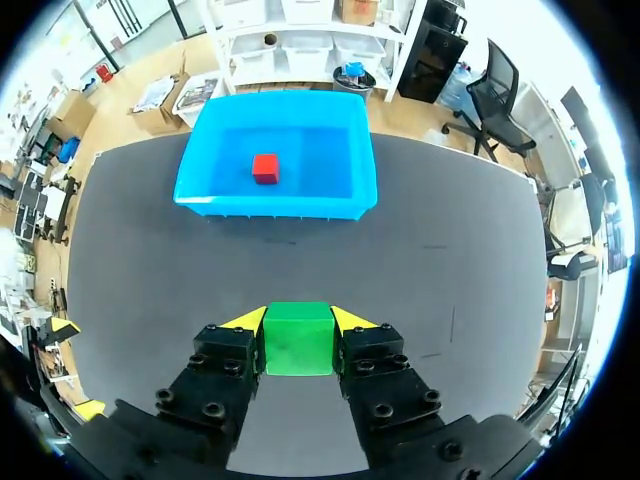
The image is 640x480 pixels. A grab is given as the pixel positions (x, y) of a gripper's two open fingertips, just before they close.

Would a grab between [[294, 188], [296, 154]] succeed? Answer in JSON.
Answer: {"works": false, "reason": "misses"}

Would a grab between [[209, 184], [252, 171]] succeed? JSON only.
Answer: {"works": false, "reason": "finger_hits_object"}

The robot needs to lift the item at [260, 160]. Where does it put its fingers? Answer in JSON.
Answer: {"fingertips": [[249, 173], [287, 172]]}

